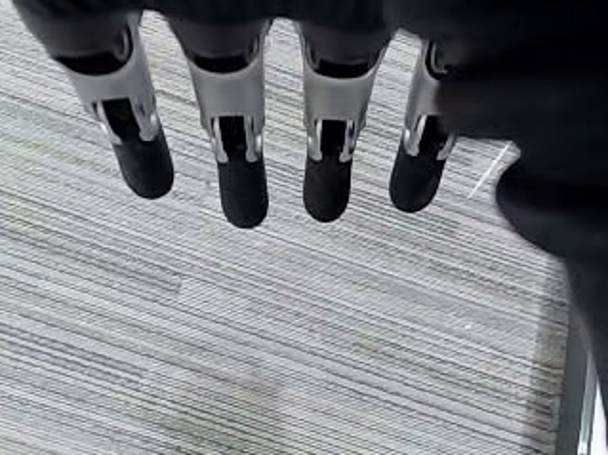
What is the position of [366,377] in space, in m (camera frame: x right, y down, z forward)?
(0.065, 0.155, 0.598)

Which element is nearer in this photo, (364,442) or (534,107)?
(534,107)

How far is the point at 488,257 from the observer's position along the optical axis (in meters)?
0.69

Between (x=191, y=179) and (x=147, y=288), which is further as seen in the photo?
(x=191, y=179)

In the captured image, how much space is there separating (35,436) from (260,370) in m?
0.22

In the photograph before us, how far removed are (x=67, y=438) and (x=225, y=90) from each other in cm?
48.3

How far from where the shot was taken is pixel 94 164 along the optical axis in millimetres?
671

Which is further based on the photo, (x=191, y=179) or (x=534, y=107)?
(x=191, y=179)

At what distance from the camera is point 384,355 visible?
24.08 inches

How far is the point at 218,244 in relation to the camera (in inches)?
25.39

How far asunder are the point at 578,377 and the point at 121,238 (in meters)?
0.47

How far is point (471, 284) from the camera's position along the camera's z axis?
66.6 centimetres

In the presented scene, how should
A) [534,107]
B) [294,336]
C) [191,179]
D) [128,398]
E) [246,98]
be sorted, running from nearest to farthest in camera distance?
[534,107] → [246,98] → [128,398] → [294,336] → [191,179]

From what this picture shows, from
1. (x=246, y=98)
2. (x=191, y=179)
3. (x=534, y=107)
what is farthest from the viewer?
(x=191, y=179)

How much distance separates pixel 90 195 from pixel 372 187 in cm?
31.2

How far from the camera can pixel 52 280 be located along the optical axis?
60.2cm

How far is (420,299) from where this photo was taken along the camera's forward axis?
648mm

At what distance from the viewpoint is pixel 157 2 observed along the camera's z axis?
85 millimetres

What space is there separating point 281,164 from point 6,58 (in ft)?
1.11

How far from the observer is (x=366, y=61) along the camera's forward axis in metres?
0.18

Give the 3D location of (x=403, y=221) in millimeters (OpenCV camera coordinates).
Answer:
(113, -5, 692)

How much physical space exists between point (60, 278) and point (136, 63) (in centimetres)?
51.5

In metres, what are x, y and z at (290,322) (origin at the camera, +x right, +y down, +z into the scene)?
(-0.014, 0.100, 0.615)
